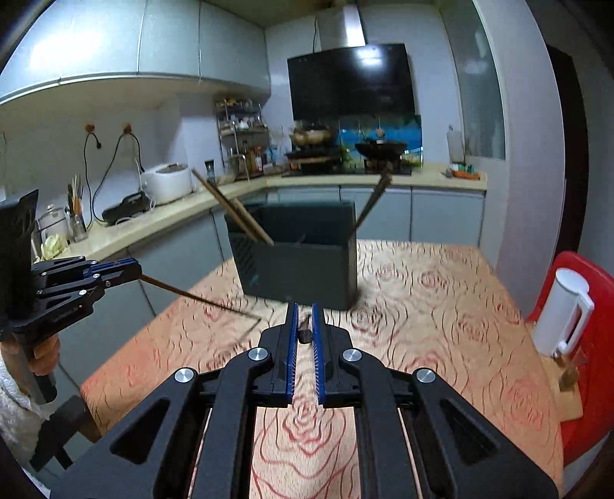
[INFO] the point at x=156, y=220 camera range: 0.74 meters
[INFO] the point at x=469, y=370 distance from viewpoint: 0.22 meters
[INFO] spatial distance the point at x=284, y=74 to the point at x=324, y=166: 0.94 meters
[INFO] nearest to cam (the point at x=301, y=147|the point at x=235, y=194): the point at x=235, y=194
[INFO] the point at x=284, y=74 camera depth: 1.47 meters
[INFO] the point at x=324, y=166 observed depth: 1.35 meters
